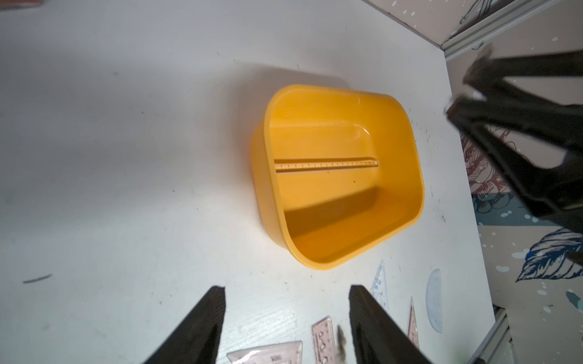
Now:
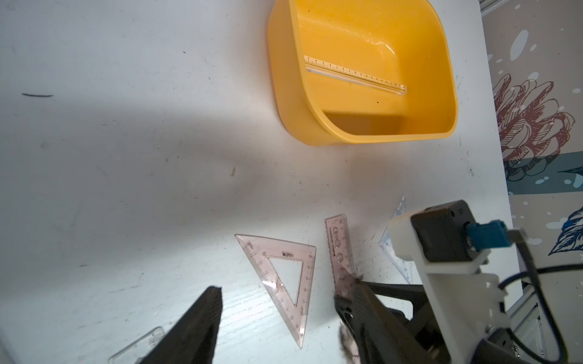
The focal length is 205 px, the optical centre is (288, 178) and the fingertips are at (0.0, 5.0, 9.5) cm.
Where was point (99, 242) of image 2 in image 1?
out of view
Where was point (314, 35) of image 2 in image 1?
[293, 136]
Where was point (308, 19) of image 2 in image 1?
[287, 124]
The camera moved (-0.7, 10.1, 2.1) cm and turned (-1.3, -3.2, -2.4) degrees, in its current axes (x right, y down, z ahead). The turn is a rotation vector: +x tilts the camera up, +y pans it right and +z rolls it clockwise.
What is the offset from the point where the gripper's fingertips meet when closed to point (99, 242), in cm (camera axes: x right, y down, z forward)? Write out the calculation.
Same point in image 1: out of view, so can't triangulate
Depth ≈ 13.3 cm
Right of the camera ≈ -12.3 cm
Down from the camera ≈ 3.9 cm
From the fingertips = (right, down, depth) - fingertips = (-12.3, 3.9, 13.3) - (0.0, 5.0, 9.5) = (-12.3, -1.1, 3.8) cm
Between the fingers? no
